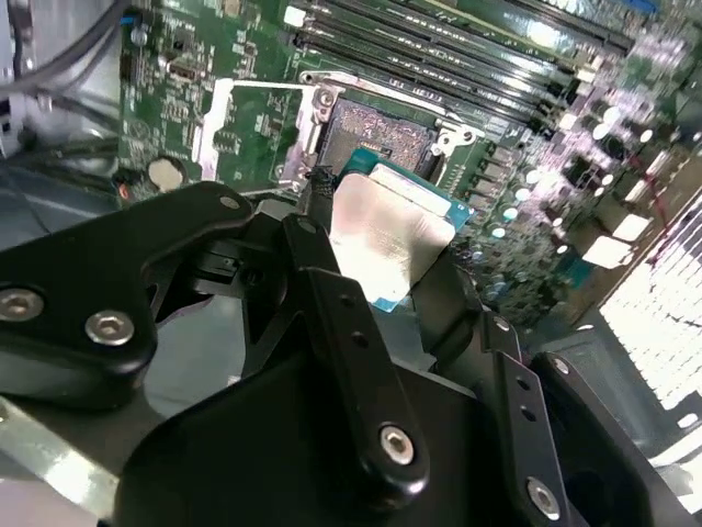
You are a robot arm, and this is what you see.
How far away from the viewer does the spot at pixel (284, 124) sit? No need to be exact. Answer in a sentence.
The spot at pixel (284, 124) is at a depth of 25cm.

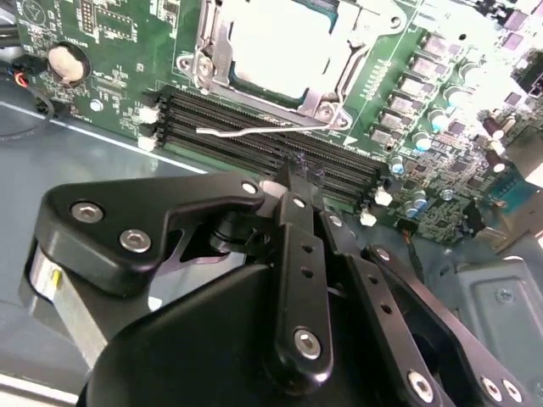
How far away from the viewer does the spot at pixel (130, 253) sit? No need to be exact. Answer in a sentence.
The spot at pixel (130, 253) is at a depth of 7cm.

